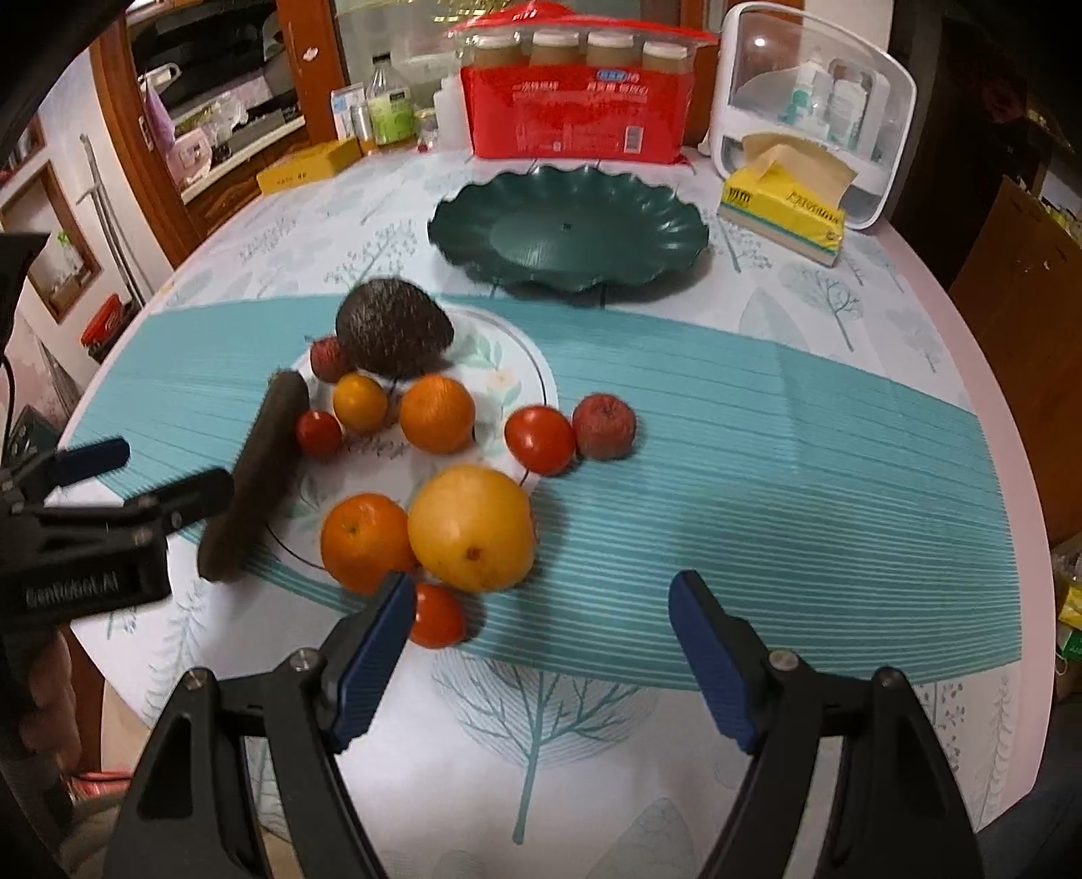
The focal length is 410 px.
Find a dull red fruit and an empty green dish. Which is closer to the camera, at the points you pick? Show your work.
Dull red fruit: pixel (602, 426), depth ≈ 19.3 cm
Empty green dish: pixel (669, 251), depth ≈ 29.1 cm
Depths: 19.3 < 29.1
Closer to the camera: dull red fruit
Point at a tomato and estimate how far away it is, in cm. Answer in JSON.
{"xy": [438, 615], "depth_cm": 15.4}
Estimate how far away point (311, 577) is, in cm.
18.4
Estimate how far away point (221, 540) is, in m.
0.17
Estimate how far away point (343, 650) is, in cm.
7.4
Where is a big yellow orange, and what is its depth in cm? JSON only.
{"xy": [472, 526], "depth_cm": 14.8}
